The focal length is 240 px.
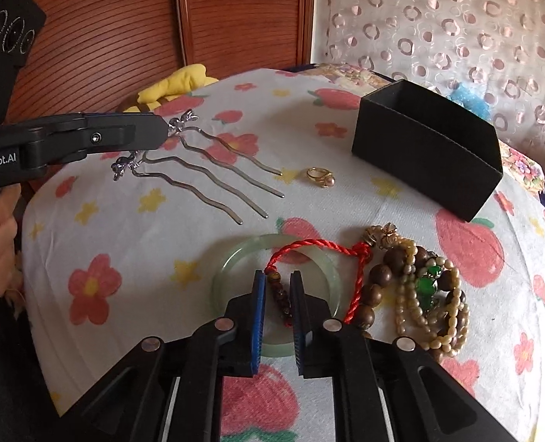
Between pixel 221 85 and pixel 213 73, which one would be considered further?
pixel 213 73

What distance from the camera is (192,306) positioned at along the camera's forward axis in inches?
4.84

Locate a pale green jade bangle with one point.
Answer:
(224, 268)

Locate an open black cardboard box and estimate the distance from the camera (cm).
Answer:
(429, 148), 14.4 cm

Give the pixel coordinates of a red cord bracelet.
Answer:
(309,242)

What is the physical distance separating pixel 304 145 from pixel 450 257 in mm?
158

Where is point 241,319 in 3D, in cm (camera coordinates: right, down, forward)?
(-1.2, 3.7, 8.3)

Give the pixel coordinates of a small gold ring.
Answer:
[320,177]

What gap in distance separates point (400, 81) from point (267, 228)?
0.751ft

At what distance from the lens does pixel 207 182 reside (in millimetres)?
185

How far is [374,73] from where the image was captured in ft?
3.685

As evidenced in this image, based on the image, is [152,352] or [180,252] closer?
[152,352]

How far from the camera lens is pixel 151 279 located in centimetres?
13.3

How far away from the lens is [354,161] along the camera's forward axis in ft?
0.651

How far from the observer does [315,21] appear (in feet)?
5.250

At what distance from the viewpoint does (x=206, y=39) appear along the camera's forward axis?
68.2 cm

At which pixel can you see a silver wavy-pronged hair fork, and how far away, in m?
(202, 165), 0.200 m

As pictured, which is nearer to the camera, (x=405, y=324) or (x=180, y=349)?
(x=180, y=349)

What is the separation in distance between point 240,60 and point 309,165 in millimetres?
955

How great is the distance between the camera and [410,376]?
0.160 ft

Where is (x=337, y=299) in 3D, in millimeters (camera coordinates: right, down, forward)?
(36, 43, 123)

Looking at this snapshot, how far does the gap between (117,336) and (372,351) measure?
0.136 metres
